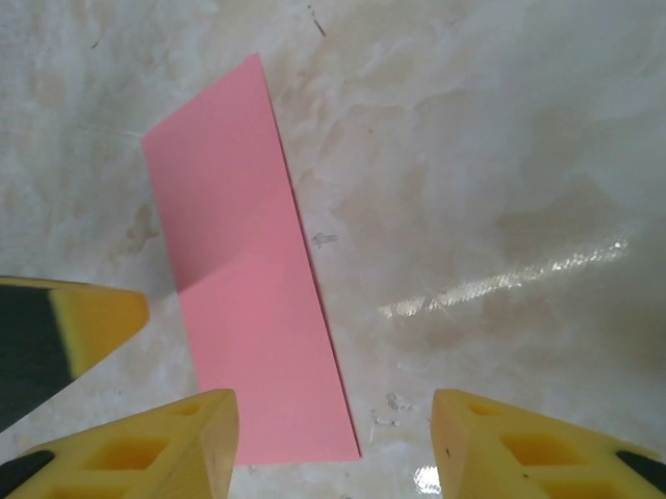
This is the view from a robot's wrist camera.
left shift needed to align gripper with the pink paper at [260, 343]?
Yes.
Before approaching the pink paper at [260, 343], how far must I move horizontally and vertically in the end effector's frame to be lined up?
3.6 cm to the left and 5.5 cm down.
